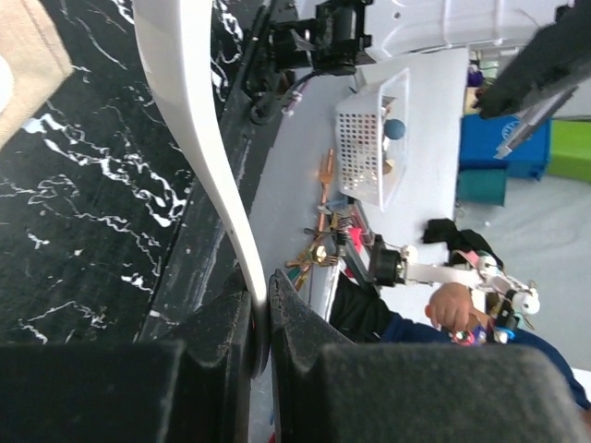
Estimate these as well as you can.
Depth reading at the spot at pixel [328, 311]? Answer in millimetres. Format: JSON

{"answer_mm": 891}

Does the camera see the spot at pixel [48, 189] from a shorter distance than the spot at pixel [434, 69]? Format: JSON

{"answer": true}

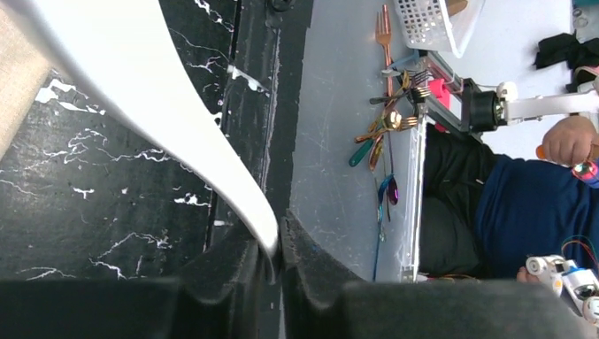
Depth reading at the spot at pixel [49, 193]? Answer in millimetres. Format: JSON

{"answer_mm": 278}

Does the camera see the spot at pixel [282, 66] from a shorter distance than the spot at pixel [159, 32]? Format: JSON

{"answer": false}

